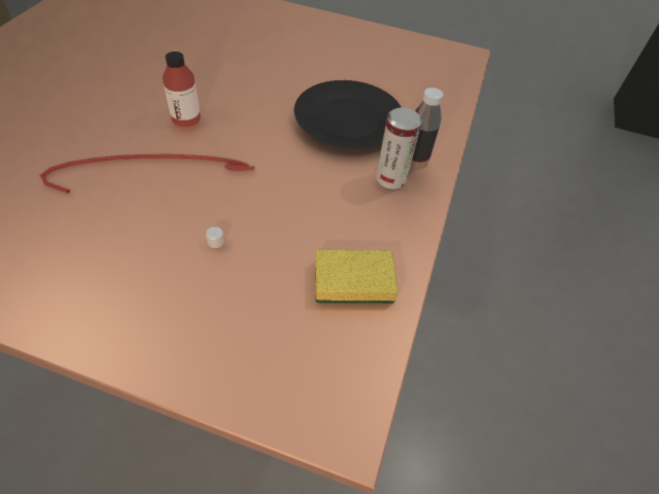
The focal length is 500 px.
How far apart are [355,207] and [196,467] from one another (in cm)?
99.2

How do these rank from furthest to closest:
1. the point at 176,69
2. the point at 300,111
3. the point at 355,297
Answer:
the point at 300,111, the point at 176,69, the point at 355,297

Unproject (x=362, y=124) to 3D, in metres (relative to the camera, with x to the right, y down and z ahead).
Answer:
(0.065, -0.236, 0.953)

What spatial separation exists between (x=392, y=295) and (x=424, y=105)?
32.5cm

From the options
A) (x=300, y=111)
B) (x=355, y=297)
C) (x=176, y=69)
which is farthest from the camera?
(x=300, y=111)

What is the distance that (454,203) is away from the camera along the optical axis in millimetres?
2126

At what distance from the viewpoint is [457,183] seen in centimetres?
220.4

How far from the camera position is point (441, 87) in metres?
1.05

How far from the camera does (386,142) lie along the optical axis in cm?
78.5

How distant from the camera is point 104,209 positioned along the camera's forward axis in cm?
78.0

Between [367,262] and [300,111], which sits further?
[300,111]

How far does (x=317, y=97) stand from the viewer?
38.81 inches

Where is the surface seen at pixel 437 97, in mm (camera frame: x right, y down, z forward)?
(171, -238, 788)

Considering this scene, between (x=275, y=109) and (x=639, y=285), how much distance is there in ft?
5.46

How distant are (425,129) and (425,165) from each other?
0.278 ft

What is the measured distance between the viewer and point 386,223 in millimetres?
802

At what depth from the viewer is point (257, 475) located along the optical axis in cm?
139.8

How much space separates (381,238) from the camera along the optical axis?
0.78 metres

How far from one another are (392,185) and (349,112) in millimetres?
217

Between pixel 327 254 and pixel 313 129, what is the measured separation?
30.8 centimetres

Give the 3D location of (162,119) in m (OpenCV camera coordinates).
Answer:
(-0.311, -0.237, 0.926)
